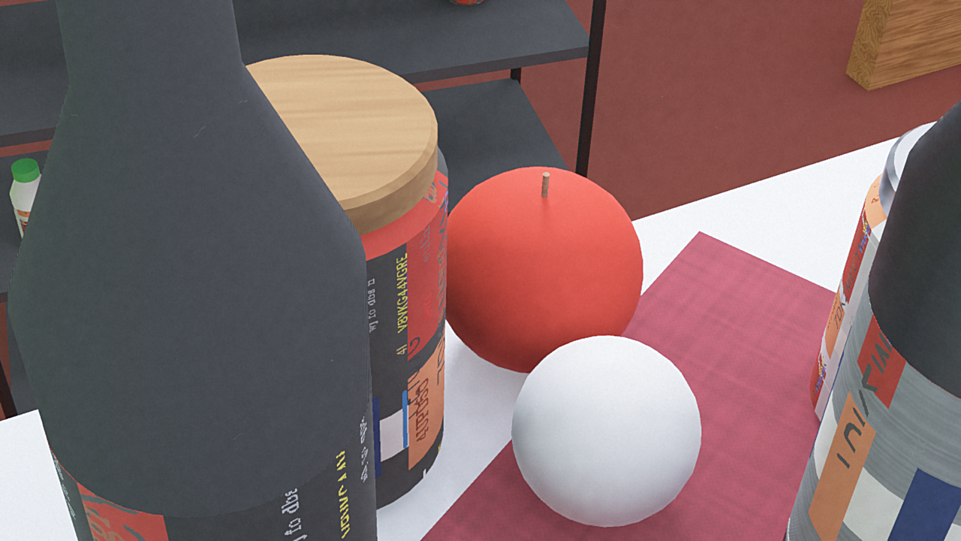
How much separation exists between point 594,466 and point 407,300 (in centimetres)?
8.3

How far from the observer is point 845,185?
0.606 metres

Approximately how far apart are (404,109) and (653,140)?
1.826m

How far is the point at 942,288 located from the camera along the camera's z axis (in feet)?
0.974

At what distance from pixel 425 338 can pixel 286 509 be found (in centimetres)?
13.9

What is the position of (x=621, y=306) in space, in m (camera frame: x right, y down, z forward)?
(0.052, 0.013, 0.477)

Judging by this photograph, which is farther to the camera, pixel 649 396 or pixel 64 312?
pixel 649 396

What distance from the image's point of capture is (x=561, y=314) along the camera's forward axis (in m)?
0.465

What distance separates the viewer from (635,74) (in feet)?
7.633

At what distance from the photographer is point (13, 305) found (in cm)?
26.5

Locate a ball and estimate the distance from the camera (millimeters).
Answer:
(606, 431), 417 millimeters

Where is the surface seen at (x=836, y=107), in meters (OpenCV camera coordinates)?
(0.626, -0.287, 2.272)

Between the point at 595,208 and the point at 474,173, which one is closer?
the point at 595,208

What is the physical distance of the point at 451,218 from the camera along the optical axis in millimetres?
490

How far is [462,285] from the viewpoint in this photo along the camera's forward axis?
1.554 feet

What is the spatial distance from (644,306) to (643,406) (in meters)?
0.126

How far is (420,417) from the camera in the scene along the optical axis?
44.1 centimetres

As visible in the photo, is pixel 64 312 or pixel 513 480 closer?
pixel 64 312
